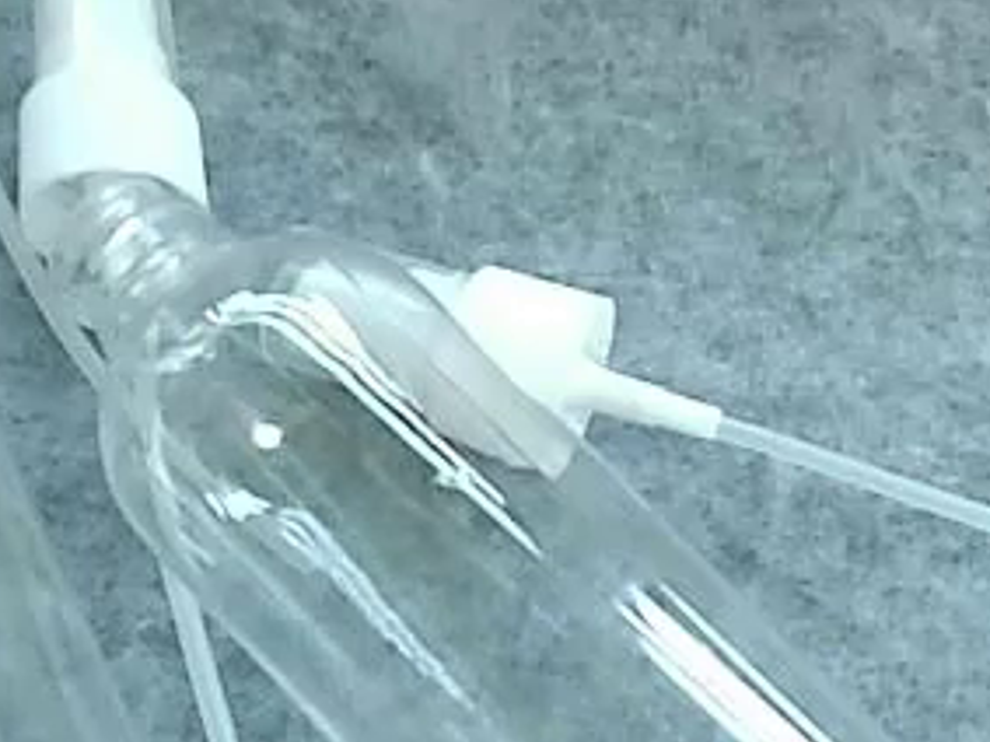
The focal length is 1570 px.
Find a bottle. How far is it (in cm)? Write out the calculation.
Position in the image: (449, 579)
Opposite edges: (284, 687), (565, 424)
Size in pixels = sqrt((565 - 284)**2 + (687 - 424)**2) = 385 px
Physical size ~ 5.0 cm
Depth = focal length * physical size / size in pixels = 1570 * 5.0 / 385 = 20.4 cm
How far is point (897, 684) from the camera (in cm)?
19.7
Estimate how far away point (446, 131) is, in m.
0.227
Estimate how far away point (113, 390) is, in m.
0.194
